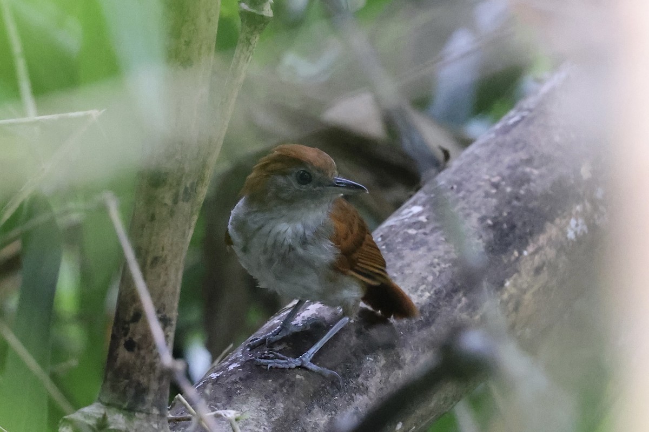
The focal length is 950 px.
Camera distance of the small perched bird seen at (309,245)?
I'd estimate 30.6 centimetres.

